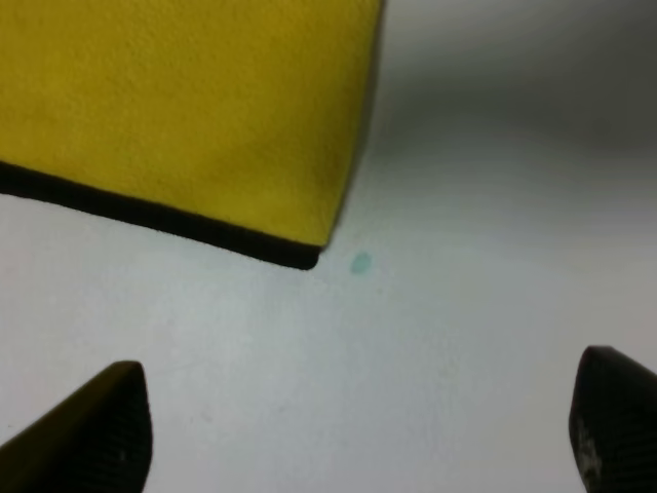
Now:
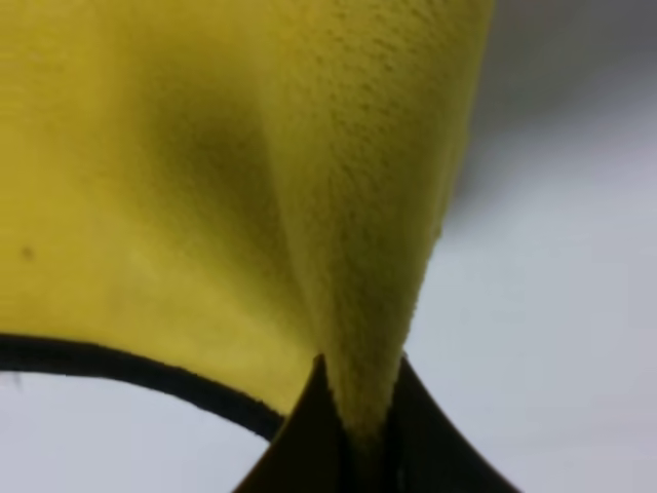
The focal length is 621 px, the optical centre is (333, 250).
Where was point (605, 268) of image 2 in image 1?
[522, 278]
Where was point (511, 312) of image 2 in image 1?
[438, 304]
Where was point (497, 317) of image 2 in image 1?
[425, 306]
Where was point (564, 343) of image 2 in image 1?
[478, 340]
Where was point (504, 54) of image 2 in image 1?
[465, 80]
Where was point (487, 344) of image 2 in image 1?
[412, 329]
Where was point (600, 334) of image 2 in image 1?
[510, 338]
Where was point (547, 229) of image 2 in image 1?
[479, 235]
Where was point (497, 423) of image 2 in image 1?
[410, 406]
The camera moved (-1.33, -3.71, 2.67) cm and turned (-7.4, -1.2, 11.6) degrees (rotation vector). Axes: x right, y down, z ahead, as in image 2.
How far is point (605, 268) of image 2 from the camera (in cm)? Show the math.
Match in image 1: (522, 278)
Lens distortion: small
With the camera's turn undone = (522, 278) rotated by (7.4, 1.2, -11.6) degrees = (531, 158)
Disparity in y = 158 - 268 = -110 px
Pixels from centre = 158 - 250 = -92 px
Depth = (focal length * move down - pixels from centre * move ahead) / disparity = (621 * (-3.71) - (-92) * 2.67) / (-110) = (-2303.91 - (-245.64)) / (-110) = -2058.27 / (-110) = 18.7 cm
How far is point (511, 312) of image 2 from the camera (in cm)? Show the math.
Match in image 1: (438, 304)
Lens distortion: small
With the camera's turn undone = (438, 304) rotated by (7.4, 1.2, -11.6) degrees = (452, 201)
Disparity in y = 201 - 312 = -111 px
Pixels from centre = 201 - 250 = -49 px
Depth = (focal length * move down - pixels from centre * move ahead) / disparity = (621 * (-3.71) - (-49) * 2.67) / (-111) = (-2303.91 - (-130.83)) / (-111) = -2173.08 / (-111) = 19.6 cm
